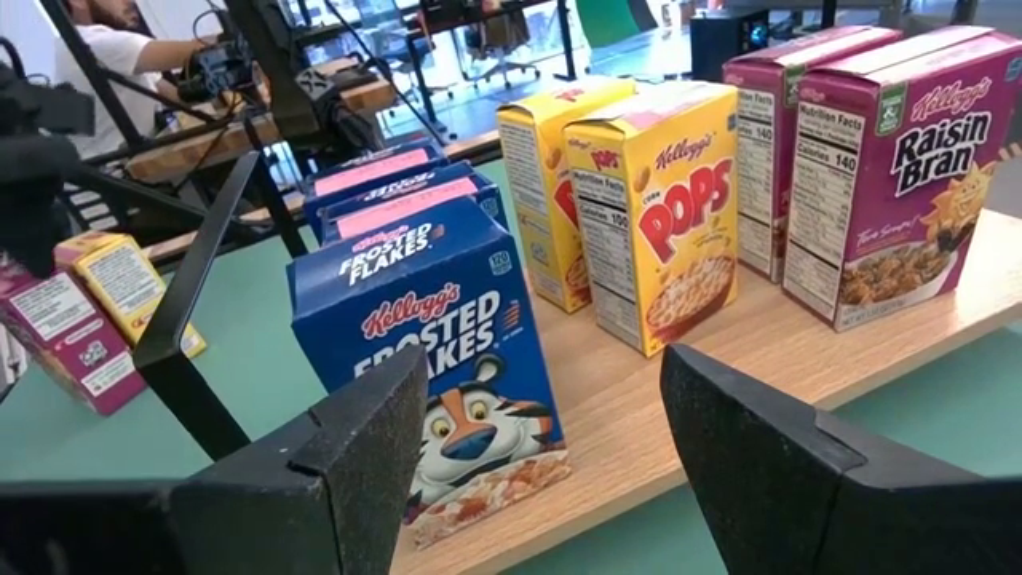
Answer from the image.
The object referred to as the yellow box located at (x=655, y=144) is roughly 12 centimetres long.
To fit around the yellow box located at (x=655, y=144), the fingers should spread 8 centimetres.
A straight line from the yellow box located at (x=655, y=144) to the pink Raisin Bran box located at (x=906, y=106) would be 10 centimetres long.
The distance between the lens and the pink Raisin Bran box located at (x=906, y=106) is 20 centimetres.
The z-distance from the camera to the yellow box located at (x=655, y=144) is 21 centimetres.
